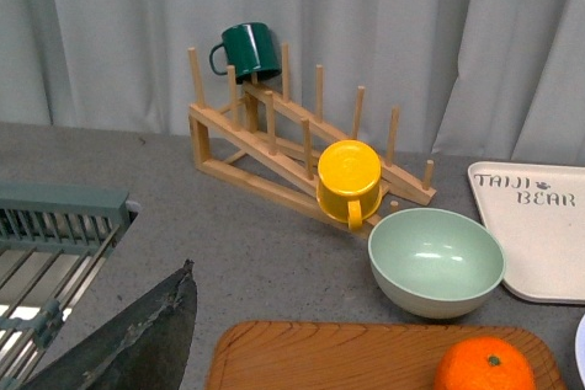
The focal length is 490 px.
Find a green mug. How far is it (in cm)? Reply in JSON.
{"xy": [246, 42], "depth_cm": 67.7}
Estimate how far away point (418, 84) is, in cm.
70.9
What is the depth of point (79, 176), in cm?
68.0
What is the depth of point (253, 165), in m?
0.721
